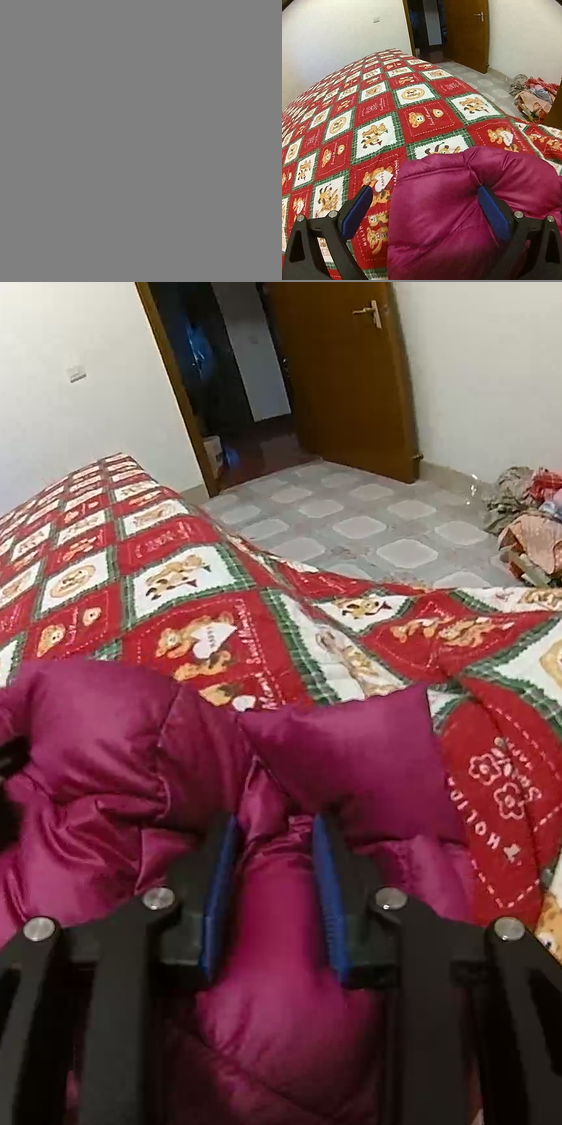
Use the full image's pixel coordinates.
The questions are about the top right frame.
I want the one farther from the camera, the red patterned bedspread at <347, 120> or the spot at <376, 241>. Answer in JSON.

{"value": "red patterned bedspread at <347, 120>"}

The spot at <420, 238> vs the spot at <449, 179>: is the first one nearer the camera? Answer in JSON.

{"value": true}

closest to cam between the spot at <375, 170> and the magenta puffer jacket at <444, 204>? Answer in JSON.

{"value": "magenta puffer jacket at <444, 204>"}

